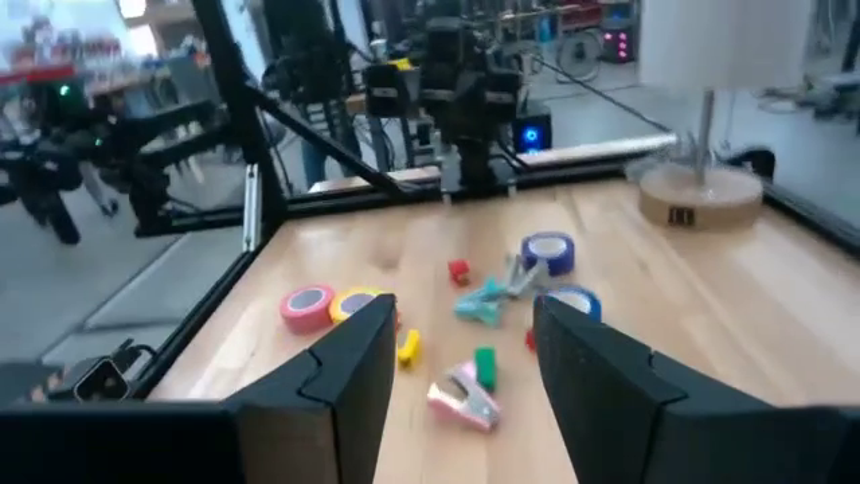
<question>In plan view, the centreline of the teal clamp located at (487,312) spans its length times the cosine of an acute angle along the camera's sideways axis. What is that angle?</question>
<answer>35 degrees</answer>
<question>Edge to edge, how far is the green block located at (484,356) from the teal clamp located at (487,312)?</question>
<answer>5.4 cm</answer>
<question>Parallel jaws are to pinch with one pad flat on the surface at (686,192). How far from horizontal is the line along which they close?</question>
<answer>86 degrees</answer>
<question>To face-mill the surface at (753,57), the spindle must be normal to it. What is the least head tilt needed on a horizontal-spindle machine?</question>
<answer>10 degrees</answer>
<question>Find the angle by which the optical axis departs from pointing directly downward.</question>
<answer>63 degrees</answer>
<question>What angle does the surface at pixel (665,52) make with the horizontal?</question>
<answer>89 degrees</answer>
